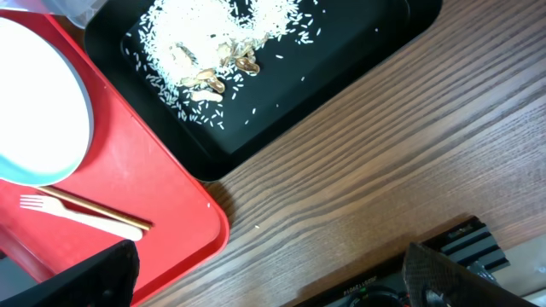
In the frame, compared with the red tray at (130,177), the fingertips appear lower.
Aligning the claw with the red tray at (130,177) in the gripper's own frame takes 17.3 centimetres left and 9.6 centimetres down.
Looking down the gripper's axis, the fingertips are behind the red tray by 22.1 centimetres.
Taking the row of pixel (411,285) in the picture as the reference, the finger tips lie above it.
